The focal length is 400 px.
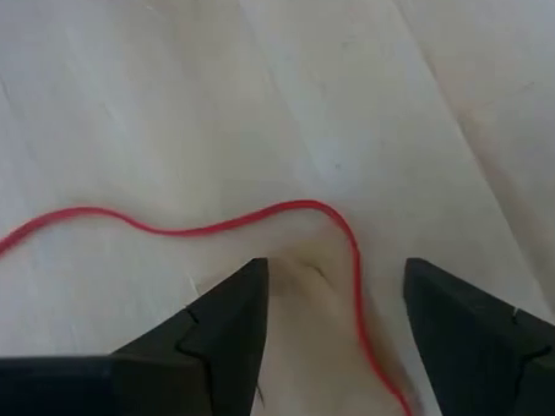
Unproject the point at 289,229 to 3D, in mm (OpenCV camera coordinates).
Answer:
(4, 6, 114)

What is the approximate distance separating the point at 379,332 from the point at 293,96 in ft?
0.238

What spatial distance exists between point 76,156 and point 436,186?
105 mm

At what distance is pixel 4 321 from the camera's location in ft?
0.391

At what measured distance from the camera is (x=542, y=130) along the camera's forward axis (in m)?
0.110

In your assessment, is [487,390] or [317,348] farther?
[317,348]

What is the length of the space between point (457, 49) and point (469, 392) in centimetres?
9.3

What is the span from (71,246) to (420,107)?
110 millimetres

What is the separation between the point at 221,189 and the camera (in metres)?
0.116

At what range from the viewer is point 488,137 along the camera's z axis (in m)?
0.111

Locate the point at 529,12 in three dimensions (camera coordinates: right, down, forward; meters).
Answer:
(0.075, -0.058, 0.112)

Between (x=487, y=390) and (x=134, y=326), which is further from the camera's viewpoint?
(x=134, y=326)

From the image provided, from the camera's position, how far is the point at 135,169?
0.118 meters

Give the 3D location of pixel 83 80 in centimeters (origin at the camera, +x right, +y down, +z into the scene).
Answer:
(-5.7, -3.8, 12.0)

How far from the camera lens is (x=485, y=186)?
11.1cm

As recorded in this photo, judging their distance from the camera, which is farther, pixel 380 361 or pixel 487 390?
pixel 380 361

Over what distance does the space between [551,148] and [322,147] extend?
6.7 centimetres

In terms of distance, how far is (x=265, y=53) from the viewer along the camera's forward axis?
0.117 metres

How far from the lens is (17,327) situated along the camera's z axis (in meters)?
0.119

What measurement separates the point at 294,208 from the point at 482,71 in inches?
2.69

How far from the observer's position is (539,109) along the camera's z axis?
0.110 metres
